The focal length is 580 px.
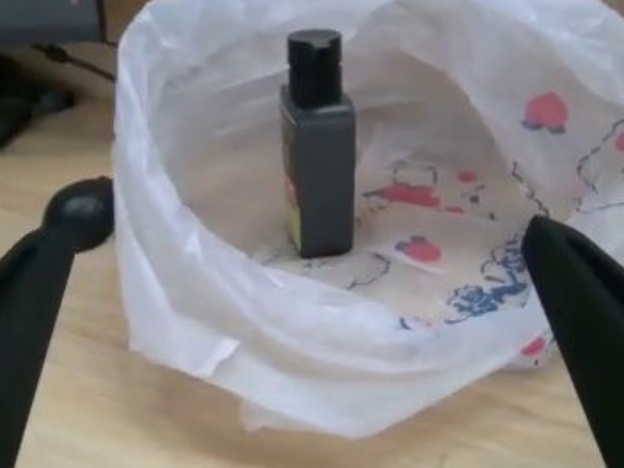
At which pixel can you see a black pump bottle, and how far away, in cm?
(317, 146), 35.0 cm

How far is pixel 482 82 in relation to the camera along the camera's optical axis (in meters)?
0.409

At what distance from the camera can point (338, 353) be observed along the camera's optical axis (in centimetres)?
27.4

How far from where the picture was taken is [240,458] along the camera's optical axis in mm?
262

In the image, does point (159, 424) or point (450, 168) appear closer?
point (159, 424)

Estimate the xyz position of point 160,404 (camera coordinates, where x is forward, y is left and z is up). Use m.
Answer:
(0.290, 0.078, -0.088)

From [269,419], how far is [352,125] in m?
0.182

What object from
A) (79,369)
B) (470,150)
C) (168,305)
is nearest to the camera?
(168,305)

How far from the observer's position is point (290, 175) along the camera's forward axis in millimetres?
367

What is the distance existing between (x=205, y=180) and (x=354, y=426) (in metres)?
0.277

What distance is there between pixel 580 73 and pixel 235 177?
0.257 m

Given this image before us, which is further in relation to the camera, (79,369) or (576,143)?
(576,143)

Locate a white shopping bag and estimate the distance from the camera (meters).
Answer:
[404,324], 0.310 meters

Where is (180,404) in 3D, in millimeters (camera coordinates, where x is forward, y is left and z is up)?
(289, 68, -88)

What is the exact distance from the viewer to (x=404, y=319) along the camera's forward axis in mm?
319

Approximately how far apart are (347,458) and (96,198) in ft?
0.910

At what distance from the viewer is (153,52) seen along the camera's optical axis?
338mm

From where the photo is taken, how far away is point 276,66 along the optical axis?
42.9cm

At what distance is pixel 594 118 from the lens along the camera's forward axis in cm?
38.9
